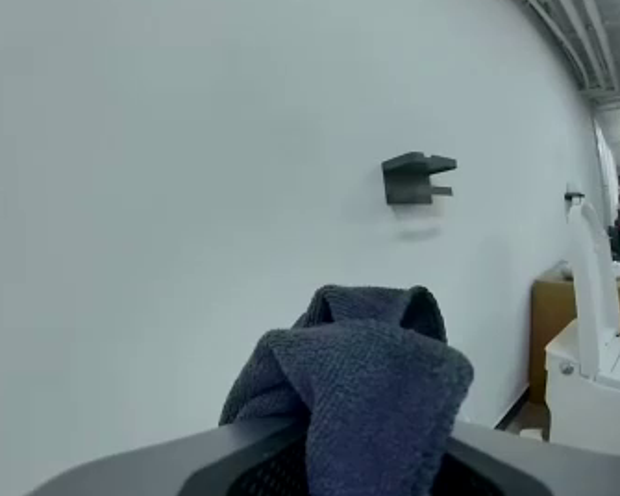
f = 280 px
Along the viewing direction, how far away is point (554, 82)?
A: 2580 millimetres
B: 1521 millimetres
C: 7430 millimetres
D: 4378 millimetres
B
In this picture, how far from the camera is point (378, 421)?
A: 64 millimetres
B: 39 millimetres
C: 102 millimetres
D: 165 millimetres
A
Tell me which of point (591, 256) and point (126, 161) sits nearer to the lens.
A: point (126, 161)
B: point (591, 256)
A
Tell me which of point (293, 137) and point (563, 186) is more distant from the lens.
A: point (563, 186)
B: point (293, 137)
A
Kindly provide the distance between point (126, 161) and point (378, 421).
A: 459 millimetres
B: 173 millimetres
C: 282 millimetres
A
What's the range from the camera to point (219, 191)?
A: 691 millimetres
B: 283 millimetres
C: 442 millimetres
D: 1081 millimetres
C
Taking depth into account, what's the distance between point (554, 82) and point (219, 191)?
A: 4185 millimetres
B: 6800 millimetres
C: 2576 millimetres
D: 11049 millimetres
C
